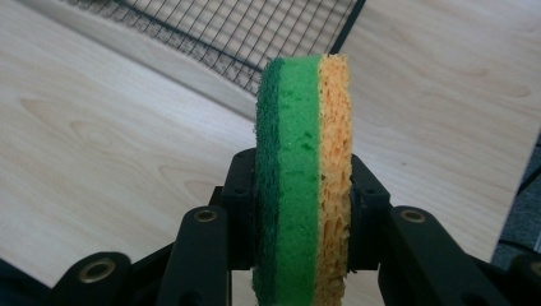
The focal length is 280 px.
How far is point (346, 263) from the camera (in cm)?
7.7
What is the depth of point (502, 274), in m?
0.062
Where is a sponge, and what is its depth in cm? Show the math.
Location: (303, 124)
Opposite edges: (256, 179), (348, 180)
Size in pixels = √((348 - 256)² + (180 - 179)²) = 92 px
Physical size ≈ 2.6 cm
Distance = focal length · physical size / size in pixels = 280 · 2.6 / 92 = 7.9 cm
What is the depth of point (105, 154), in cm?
25.9
